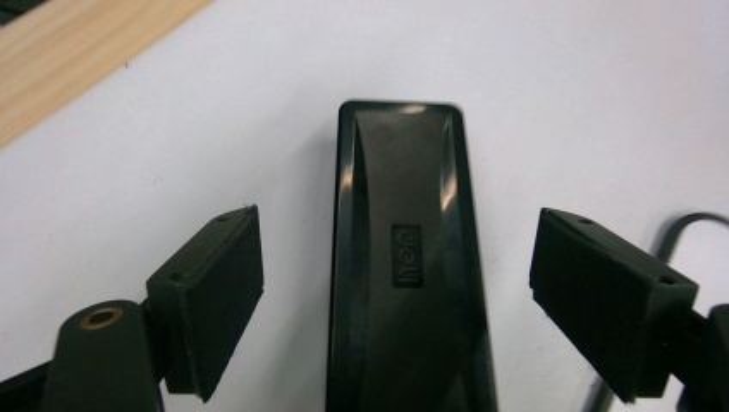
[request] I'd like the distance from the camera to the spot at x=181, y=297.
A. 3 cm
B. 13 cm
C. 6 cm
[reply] C
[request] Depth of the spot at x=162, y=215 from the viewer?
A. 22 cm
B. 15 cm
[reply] B
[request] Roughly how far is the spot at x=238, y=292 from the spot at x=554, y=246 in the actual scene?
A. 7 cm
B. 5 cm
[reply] A
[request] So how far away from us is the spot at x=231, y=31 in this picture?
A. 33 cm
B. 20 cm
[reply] B
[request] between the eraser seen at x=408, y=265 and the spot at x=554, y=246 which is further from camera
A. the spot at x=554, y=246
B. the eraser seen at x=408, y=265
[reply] B
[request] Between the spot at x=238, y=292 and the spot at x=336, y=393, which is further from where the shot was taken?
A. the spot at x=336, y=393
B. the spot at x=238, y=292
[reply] A
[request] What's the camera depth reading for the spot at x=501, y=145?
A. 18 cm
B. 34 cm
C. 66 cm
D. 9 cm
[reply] A
